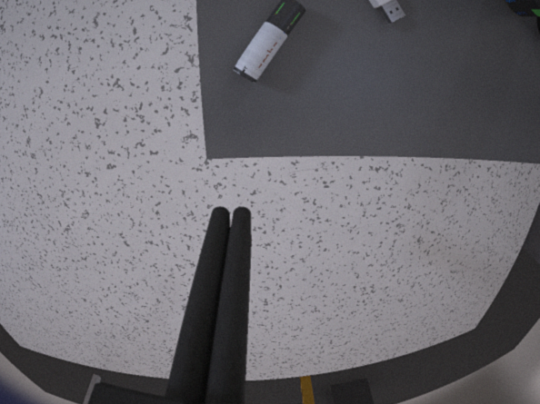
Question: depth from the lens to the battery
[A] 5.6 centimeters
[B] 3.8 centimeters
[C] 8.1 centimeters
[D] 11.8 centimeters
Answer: D

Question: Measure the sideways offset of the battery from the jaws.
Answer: Right: 1.5 centimeters

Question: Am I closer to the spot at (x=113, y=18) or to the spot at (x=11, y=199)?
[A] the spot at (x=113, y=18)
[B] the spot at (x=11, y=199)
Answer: A

